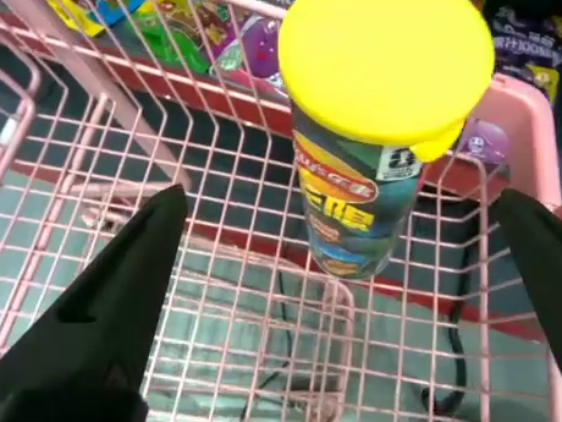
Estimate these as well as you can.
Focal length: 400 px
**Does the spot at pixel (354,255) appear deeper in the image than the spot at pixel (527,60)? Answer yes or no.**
no

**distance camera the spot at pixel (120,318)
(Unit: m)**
0.087

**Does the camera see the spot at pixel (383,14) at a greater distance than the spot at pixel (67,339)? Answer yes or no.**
yes

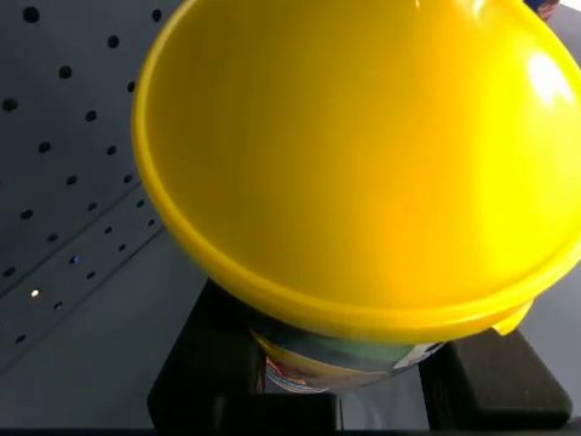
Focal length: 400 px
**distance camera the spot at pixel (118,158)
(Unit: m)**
0.222

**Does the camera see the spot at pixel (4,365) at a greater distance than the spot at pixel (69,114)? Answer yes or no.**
yes

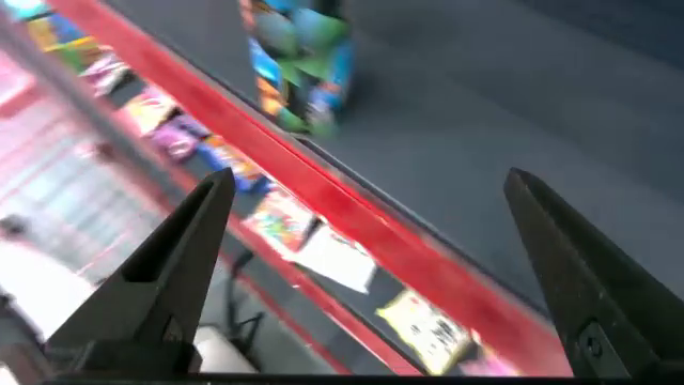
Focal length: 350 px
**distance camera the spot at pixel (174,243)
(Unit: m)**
0.090

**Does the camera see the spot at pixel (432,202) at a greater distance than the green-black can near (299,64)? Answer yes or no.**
yes

